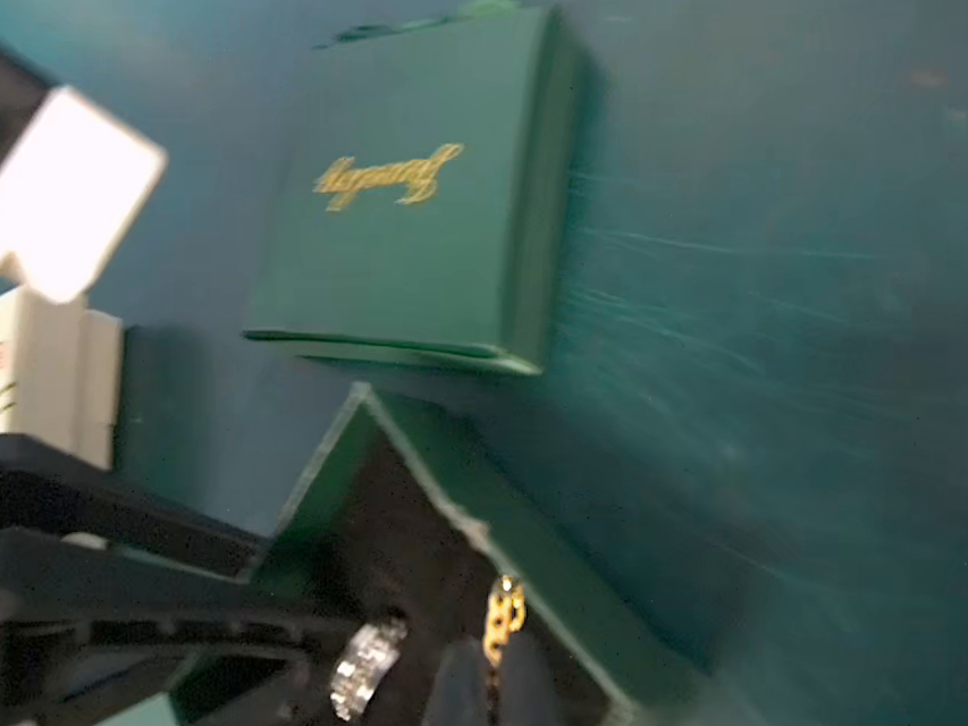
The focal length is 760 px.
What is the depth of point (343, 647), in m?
0.170
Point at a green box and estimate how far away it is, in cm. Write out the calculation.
Position in the image: (411, 264)
Edge pixels: (392, 362), (440, 23)
Size in pixels = √((440 - 392)² + (362 - 23)²) = 342 px
Actual size ≈ 8.7 cm
Distance from the camera = focal length · actual size / size in pixels = 760 · 8.7 / 342 = 19.3 cm
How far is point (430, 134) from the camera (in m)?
0.199
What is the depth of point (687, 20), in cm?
19.2
